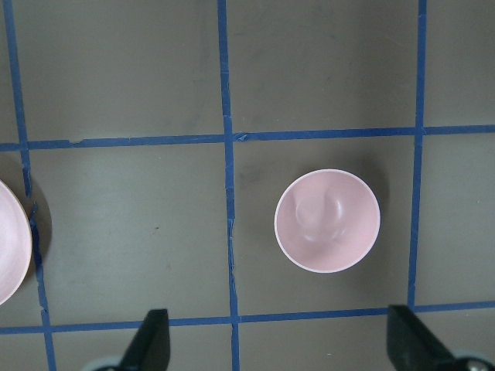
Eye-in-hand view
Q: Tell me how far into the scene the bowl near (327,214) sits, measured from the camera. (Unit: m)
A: Looks like 0.451 m.
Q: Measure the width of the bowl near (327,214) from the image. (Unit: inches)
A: The bowl near (327,214): about 4.6 in.
